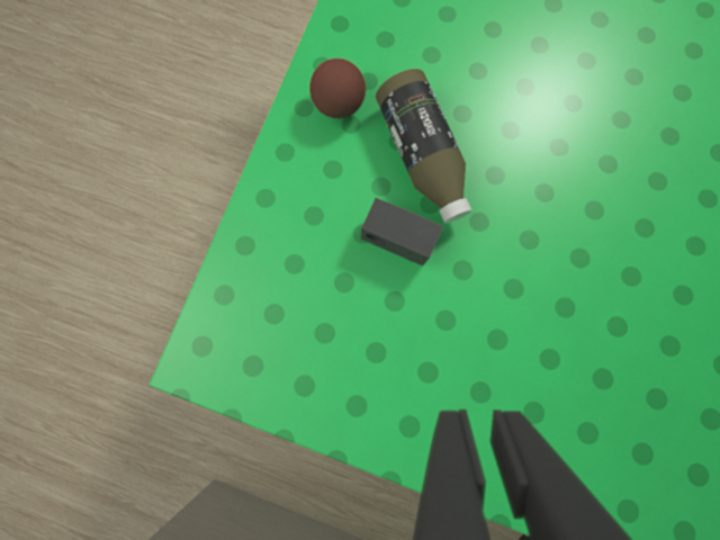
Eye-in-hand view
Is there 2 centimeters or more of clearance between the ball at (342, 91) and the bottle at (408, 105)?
no
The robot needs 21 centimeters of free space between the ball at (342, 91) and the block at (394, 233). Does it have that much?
no
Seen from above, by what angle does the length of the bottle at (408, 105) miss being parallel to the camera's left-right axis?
about 68°
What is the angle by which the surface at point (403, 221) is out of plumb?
about 90°
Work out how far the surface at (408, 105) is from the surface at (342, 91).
about 7 centimeters
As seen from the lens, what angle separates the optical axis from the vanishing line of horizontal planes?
about 80°
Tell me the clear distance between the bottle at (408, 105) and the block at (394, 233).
about 1 centimeter
